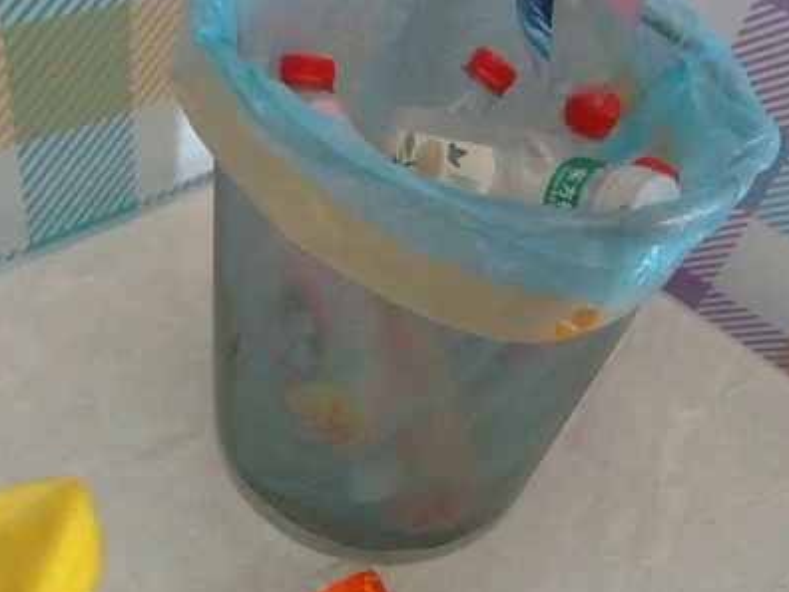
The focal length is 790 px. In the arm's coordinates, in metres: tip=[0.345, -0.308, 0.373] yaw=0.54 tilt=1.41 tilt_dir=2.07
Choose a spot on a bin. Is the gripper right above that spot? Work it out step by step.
Bin: pixel (397, 445)
Where the gripper would land: below the picture
Offset right in the picture ≈ 0.016 m
Offset up in the picture ≈ 0.185 m
Picture right, in the arm's axes = (cos(yaw), sin(yaw)) = (cos(0.54), sin(0.54)) = (0.858, 0.514)
Picture up, in the arm's axes = (-sin(yaw), cos(yaw)) = (-0.514, 0.858)
Move = offset right × picture right + offset up × picture up = 0.016 × (0.858, 0.514) + 0.185 × (-0.514, 0.858) = (-0.081, 0.167) m
Target = tip + move = (0.345, -0.308) + (-0.081, 0.167) = (0.264, -0.141) m
Length of the move = √((-0.081)² + 0.167²) = 0.186 m
Lined up (within 0.02 m)? 0.186 ≥ 0.02, so no
